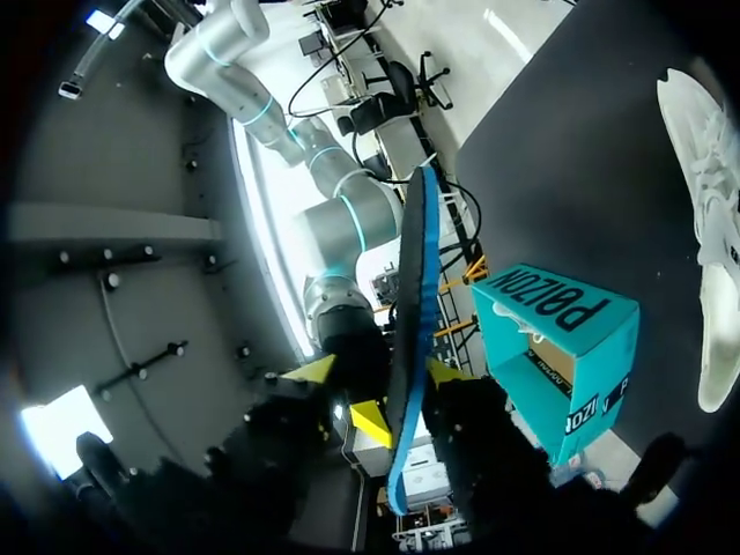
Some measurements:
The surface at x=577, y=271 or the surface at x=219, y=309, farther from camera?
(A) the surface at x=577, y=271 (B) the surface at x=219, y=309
B
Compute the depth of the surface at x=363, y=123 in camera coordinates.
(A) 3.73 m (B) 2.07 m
B
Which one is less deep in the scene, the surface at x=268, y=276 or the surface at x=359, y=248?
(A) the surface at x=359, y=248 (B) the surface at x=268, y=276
A
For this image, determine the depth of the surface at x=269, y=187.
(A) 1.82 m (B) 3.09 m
B
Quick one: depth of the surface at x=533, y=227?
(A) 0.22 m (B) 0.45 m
B
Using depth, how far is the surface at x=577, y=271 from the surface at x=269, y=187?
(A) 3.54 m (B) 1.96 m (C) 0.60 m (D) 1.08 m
A
